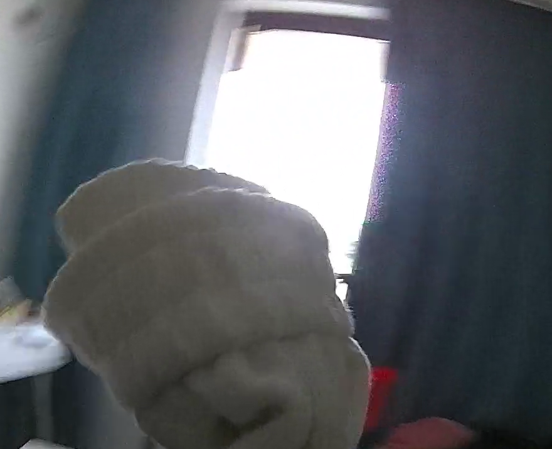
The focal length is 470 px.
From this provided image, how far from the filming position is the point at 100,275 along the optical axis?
94mm

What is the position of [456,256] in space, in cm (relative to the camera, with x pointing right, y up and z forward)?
(65.0, -9.7, 161.7)

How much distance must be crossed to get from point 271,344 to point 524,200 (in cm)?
180.6

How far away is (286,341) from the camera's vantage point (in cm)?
9.3

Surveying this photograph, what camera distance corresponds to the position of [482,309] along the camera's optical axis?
5.175 ft

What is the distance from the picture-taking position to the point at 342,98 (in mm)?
1934

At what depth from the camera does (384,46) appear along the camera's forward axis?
5.845 feet

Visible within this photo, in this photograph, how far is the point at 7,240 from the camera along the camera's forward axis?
189.2cm

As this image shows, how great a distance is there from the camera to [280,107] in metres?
1.97

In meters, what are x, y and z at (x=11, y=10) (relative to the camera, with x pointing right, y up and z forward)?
(-1.125, 1.005, 1.694)

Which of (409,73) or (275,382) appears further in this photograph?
(409,73)

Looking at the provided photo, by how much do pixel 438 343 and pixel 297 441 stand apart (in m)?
1.63

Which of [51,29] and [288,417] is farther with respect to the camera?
[51,29]

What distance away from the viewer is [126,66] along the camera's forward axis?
1982 mm

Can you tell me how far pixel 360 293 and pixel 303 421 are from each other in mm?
1579

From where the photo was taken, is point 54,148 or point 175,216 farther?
point 54,148

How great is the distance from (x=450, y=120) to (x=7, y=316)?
72.33 inches

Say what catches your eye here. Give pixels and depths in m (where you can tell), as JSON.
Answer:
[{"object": "bright window", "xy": [290, 135]}, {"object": "white ribbed garment", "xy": [208, 317], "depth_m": 0.089}]
